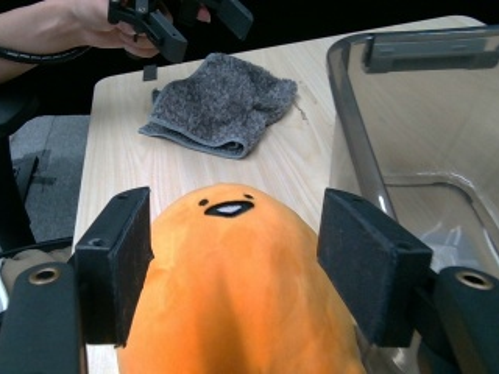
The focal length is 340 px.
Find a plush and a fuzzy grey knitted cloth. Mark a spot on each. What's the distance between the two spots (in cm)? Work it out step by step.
Plush: pixel (242, 312), depth ≈ 14.4 cm
Fuzzy grey knitted cloth: pixel (215, 109), depth ≈ 37.7 cm
Difference in the image plane ≈ 13.9 cm
Depth difference = 37.7 - 14.4 = 23.3 cm
Total distance = √(difference in the image plane² + depth difference²) = √(13.9² + 23.3²) = 27.1 cm
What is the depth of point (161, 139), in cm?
40.3
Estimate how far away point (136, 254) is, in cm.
8.7
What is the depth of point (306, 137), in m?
0.377
